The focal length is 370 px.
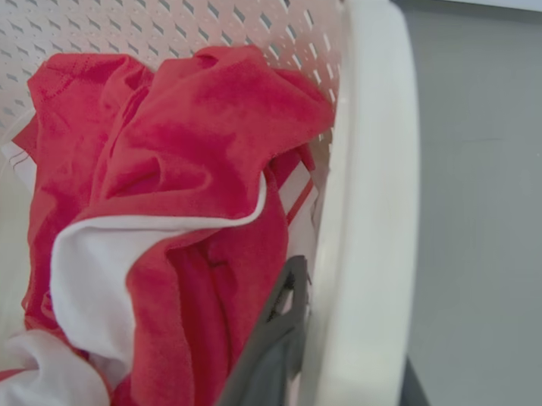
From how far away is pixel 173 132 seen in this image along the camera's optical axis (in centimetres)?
14.1

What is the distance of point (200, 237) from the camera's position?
136 mm

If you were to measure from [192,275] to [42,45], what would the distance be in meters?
0.170

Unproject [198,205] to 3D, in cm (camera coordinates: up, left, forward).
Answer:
(-0.1, 2.5, 13.5)

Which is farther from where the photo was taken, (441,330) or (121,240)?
(441,330)

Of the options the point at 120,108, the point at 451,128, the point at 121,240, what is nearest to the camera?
the point at 121,240

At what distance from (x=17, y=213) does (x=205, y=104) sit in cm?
17.5

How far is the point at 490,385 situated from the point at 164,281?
0.605 ft

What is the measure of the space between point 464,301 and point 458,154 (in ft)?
0.298

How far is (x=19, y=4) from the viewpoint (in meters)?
0.210

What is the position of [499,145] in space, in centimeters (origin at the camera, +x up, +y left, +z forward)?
(3.6, -14.1, 21.9)

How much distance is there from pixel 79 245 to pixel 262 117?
7.8cm

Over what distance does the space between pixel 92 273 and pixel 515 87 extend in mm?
254

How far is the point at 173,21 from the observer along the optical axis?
198 millimetres

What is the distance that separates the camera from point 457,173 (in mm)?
221

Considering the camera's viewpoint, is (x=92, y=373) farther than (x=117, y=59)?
No

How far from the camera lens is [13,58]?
0.755 ft

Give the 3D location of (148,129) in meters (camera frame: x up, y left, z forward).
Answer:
(0.027, 0.044, 0.144)

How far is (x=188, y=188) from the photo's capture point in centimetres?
13.7

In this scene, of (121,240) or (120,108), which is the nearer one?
(121,240)

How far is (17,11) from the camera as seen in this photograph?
21.3 centimetres

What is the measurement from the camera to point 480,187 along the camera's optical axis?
0.707 feet

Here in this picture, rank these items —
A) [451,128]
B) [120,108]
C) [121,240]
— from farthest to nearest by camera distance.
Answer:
[451,128] > [120,108] > [121,240]
